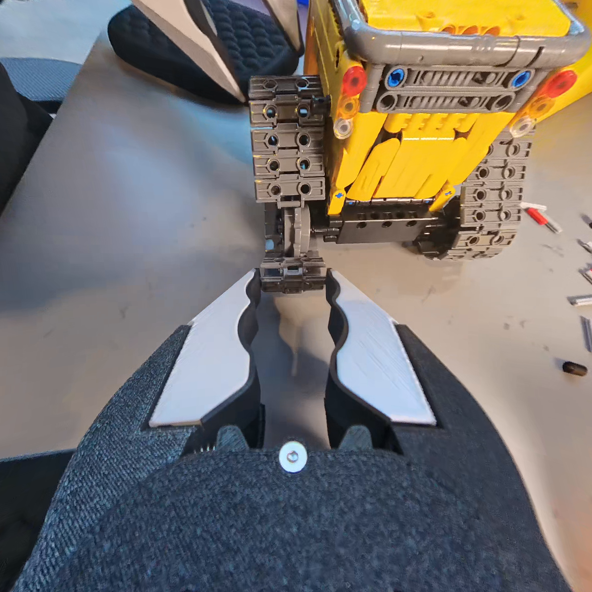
additional distance the grey wheel at [296, 230] beyond the yellow brick-built vehicle at [416, 154]: 27 millimetres.
farther target (the loose end link at [293, 278], the spot at pixel [118, 30]): The spot at pixel [118, 30].
the spot at pixel [581, 390] depth value: 156 millimetres.
